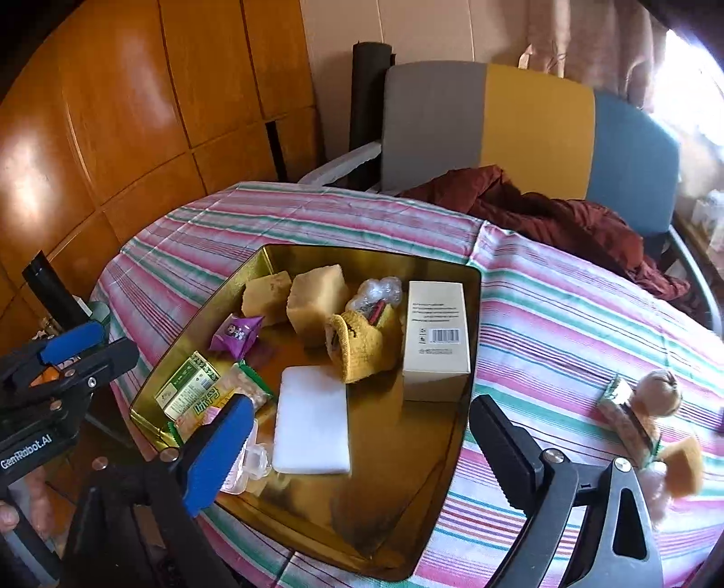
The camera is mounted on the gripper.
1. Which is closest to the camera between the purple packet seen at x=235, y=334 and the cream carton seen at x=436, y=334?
The cream carton
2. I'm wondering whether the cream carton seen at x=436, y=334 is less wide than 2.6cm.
No
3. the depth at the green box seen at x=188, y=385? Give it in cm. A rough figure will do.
23cm
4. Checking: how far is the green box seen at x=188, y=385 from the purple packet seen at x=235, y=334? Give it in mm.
74mm
